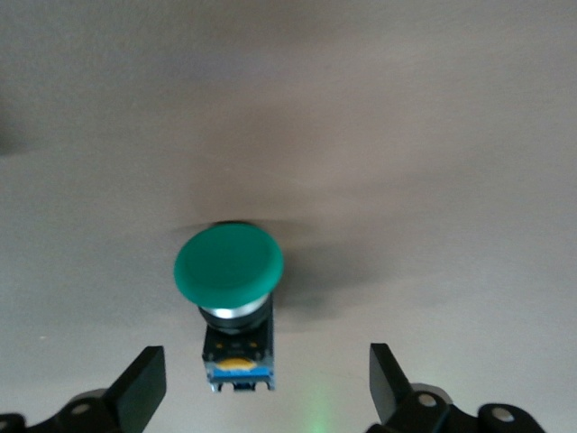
wrist-cam end effector alignment to the green button at <228, 263> (m; positive means right and down): [-0.01, -0.05]
the green button at <228, 263> range from camera (m): 0.12
